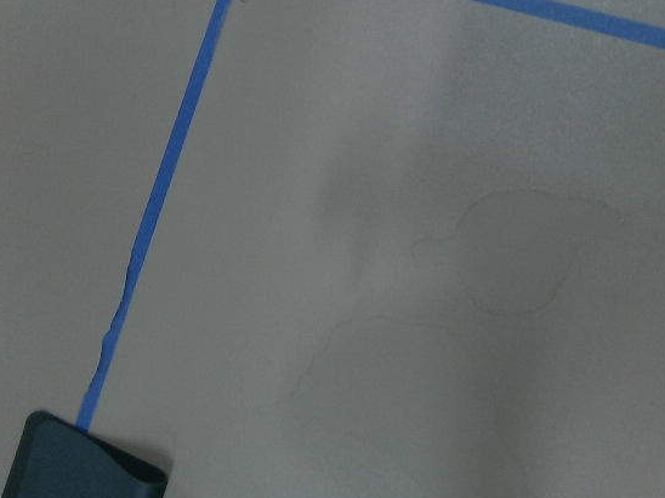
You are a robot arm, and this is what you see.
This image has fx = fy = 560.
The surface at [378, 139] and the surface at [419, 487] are 7.6 inches apart.
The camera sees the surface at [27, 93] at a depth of 14.2 inches.
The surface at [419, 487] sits 12.1 inches from the camera.
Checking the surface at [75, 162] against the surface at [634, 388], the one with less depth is the surface at [634, 388].
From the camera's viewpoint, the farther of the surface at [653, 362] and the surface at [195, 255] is the surface at [195, 255].
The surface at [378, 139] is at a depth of 12.2 inches.
